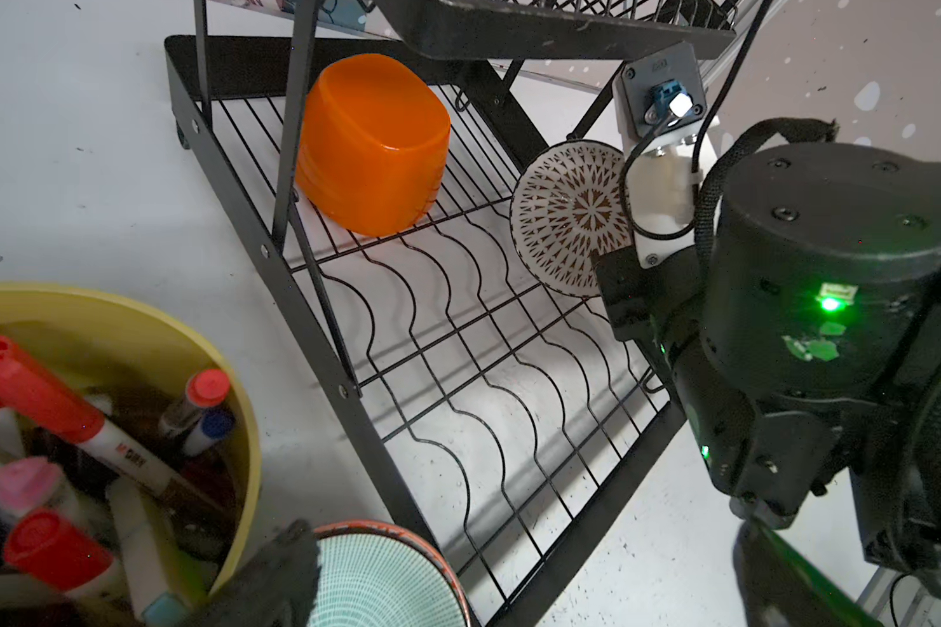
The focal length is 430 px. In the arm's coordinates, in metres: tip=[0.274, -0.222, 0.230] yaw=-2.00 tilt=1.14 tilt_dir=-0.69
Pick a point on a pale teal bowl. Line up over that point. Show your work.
Pale teal bowl: pixel (388, 623)
Going straight down, the gripper lands at: (364, 578)
Error right in the picture ~ 0.018 m
Error up in the picture ~ -0.016 m
Picture right, in the arm's axes = (cos(yaw), sin(yaw)) = (cos(-2.00), sin(-2.00)) = (-0.416, -0.909)
Picture up, in the arm's axes = (-sin(yaw), cos(yaw)) = (0.909, -0.416)
Move = error right * picture right + error up * picture up = 0.018 * (-0.416, -0.909) + (-0.016) * (0.909, -0.416) = (-0.022, -0.010) m
Goal = tip + move = (0.274, -0.222) + (-0.022, -0.010) = (0.252, -0.232) m
Distance to move = sqrt((-0.022)**2 + (-0.010)**2) = 0.024 m
Lined up before moving (within 0.02 m)? 0.024 >= 0.02, so no
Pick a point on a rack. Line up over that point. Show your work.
Rack: pixel (511, 422)
Going straight down, the gripper lands at: (364, 578)
Error right in the picture ~ 0.109 m
Error up in the picture ~ 0.106 m
Picture right, in the arm's axes = (cos(yaw), sin(yaw)) = (cos(-2.00), sin(-2.00)) = (-0.416, -0.909)
Picture up, in the arm's axes = (-sin(yaw), cos(yaw)) = (0.909, -0.416)
Move = error right * picture right + error up * picture up = 0.109 * (-0.416, -0.909) + 0.106 * (0.909, -0.416) = (0.051, -0.143) m
Goal = tip + move = (0.274, -0.222) + (0.051, -0.143) = (0.325, -0.365) m
Distance to move = sqrt(0.051**2 + (-0.143)**2) = 0.152 m
Lined up before moving (within 0.02 m)? 0.152 >= 0.02, so no
